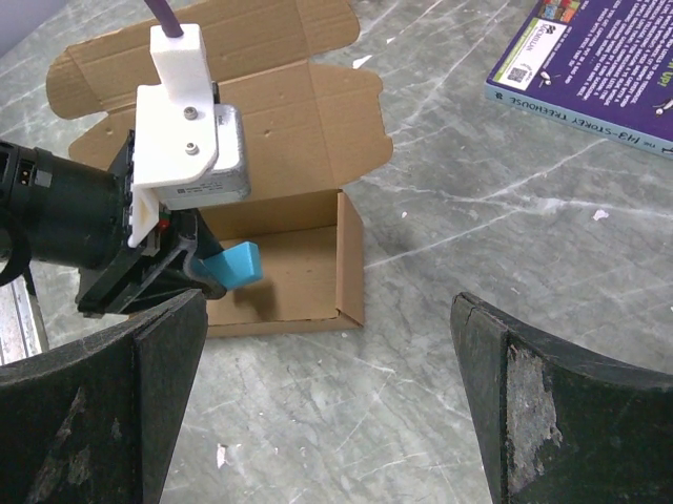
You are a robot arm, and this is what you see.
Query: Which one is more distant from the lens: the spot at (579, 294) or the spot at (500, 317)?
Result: The spot at (579, 294)
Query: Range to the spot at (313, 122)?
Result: 0.29 m
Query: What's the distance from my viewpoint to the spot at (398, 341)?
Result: 0.30 m
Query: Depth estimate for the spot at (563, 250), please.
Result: 0.29 m
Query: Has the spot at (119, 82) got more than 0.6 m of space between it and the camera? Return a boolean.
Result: False
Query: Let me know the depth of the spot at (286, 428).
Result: 0.31 m
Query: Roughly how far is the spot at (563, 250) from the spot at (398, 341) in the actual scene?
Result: 0.13 m
